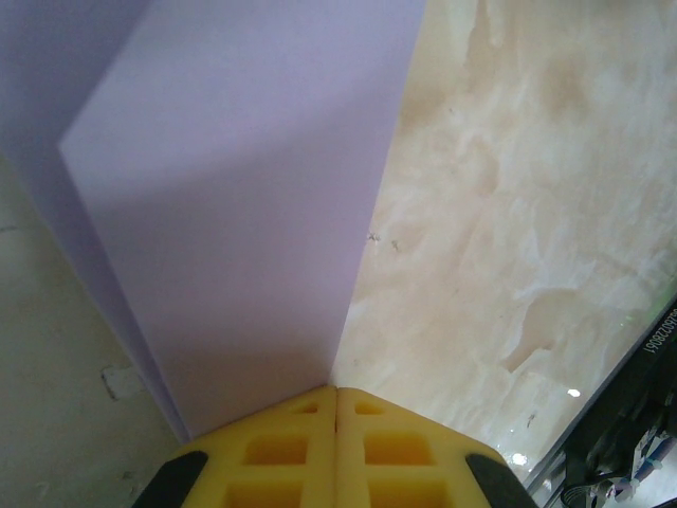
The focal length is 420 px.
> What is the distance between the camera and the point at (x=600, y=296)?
About 17.5 centimeters.
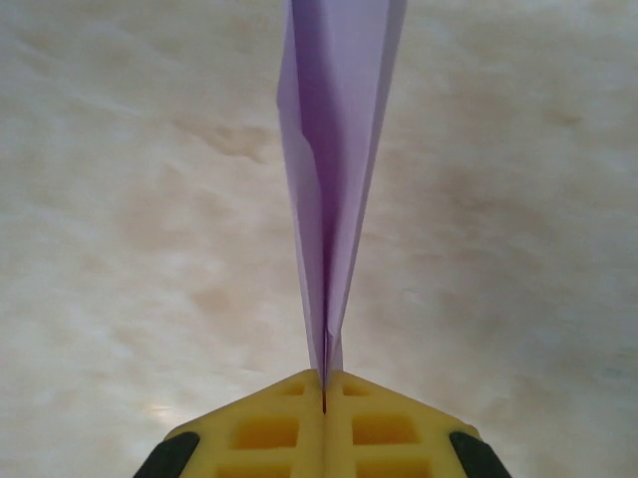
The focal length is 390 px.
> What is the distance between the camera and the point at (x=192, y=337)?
About 25.7 centimeters.
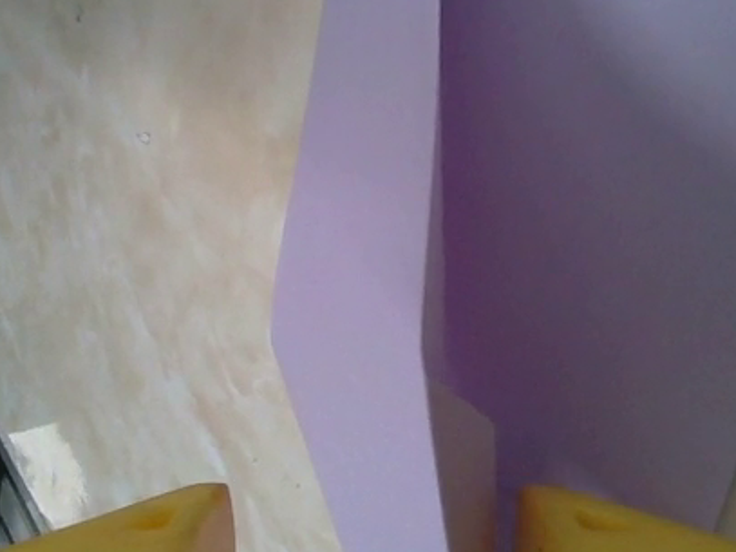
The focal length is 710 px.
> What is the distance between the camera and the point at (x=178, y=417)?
About 20.0 centimeters.
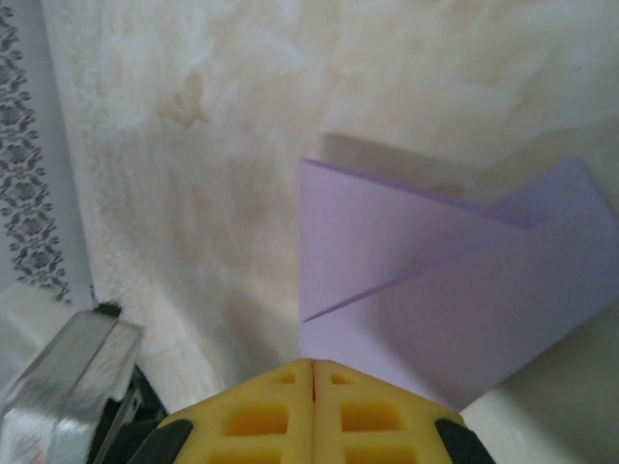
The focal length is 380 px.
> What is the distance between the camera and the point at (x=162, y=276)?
About 30.0 centimeters.
